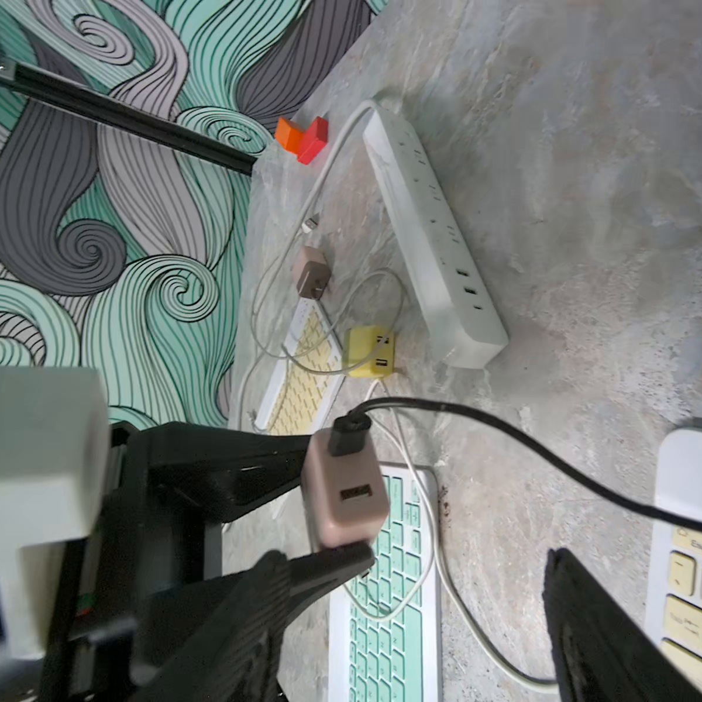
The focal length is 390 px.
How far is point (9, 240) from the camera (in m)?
0.602
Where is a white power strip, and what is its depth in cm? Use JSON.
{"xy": [463, 320], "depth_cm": 22.5}
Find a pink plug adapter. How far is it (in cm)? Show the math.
Location: (341, 476)
Endpoints: (304, 490), (381, 472)
Size in the image = √((381 - 304)² + (490 - 472)²) = 79 px
Real size ≈ 3.4 cm
Depth = focal length · real size / size in the image = 390 · 3.4 / 79 = 16.8 cm
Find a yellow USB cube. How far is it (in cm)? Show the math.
Location: (365, 337)
Endpoints: (370, 326), (370, 377)
Size in the image = 377 - 326 = 51 px
Real size ≈ 4.0 cm
Depth = focal length · real size / size in the image = 390 · 4.0 / 51 = 30.6 cm
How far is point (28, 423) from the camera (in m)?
0.094
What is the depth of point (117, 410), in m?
0.681
